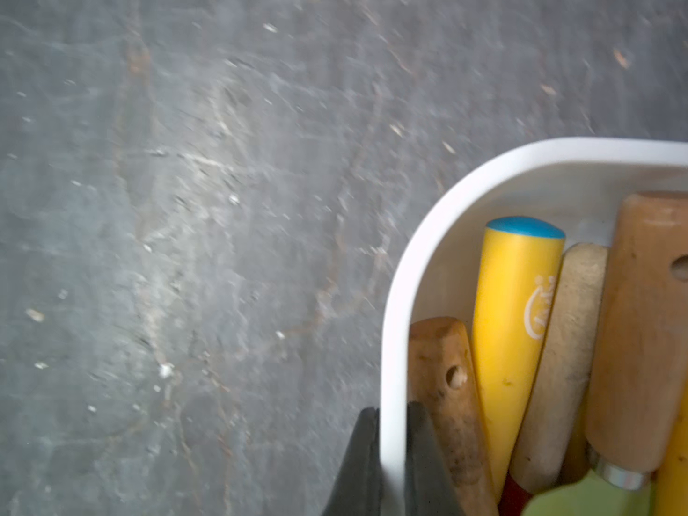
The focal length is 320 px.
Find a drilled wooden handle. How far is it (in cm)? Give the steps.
Location: (669, 227)
Endpoints: (614, 464), (678, 192)
Size in pixels = √((678 - 614)² + (464 - 192)²) = 279 px
True size ≈ 8.5 cm
Distance = focal length · true size / size in pixels = 320 · 8.5 / 279 = 9.7 cm
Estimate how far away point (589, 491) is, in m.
0.11
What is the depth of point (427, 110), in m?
0.14
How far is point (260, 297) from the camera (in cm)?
13.6
